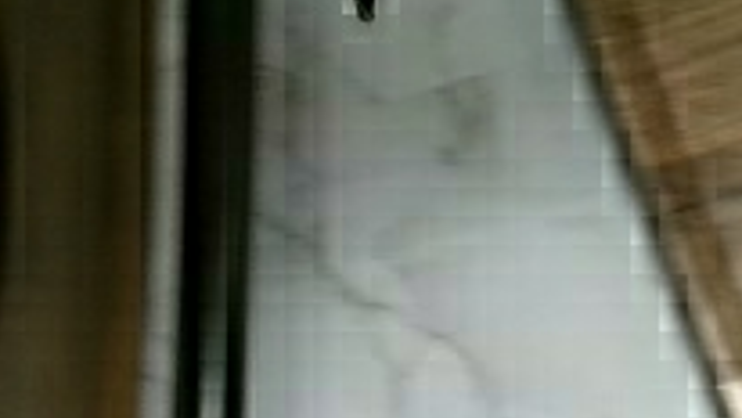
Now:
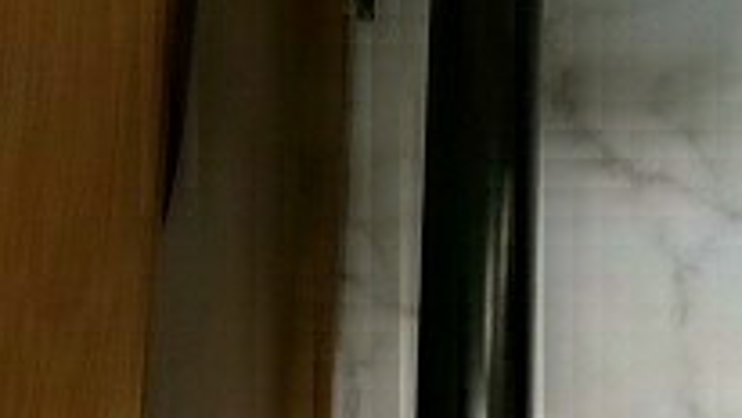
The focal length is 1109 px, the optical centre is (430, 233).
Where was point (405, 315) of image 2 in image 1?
hidden
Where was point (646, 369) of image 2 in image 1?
out of view
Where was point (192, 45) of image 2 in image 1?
out of view
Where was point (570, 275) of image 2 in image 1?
[314, 380]
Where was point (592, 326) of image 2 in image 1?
out of view
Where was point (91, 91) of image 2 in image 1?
out of view
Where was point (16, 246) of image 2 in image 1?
out of view
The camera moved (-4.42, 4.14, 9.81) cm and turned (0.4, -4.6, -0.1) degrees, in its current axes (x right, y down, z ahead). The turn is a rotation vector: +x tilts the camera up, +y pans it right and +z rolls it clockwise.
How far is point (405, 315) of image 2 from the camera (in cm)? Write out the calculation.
In image 1: hidden, so can't triangulate
Estimated depth ~ 28.2 cm
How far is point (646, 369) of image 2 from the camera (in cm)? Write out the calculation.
In image 1: out of view, so can't triangulate
Estimated depth ~ 27.3 cm
